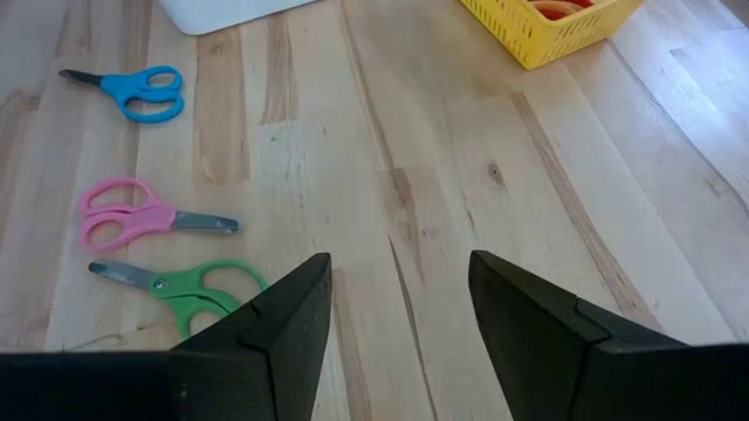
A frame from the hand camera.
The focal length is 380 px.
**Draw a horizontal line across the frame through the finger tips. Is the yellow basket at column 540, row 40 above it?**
Yes

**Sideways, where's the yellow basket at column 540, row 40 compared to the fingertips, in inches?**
Right by 4in

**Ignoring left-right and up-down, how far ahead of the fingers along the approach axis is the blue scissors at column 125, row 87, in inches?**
About 9in

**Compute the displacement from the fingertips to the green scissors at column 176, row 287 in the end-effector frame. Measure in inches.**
Left by 5in, down by 3in, forward by 4in

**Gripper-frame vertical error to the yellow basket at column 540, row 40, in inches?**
Up by 3in

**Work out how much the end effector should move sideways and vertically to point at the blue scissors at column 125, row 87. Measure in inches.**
Left by 9in, up by 2in

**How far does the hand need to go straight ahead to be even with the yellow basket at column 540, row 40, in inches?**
About 8in

